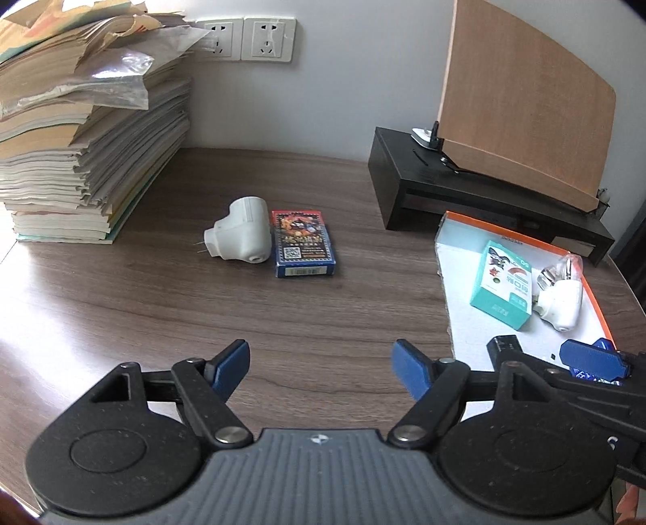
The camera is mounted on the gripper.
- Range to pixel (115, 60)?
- Roughly 16.1 cm
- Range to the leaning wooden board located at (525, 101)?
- Roughly 31.7 cm
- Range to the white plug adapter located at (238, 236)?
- Roughly 27.6 cm
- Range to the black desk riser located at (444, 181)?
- Roughly 34.2 cm
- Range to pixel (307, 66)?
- Roughly 40.6 cm
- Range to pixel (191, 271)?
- Roughly 28.7 cm
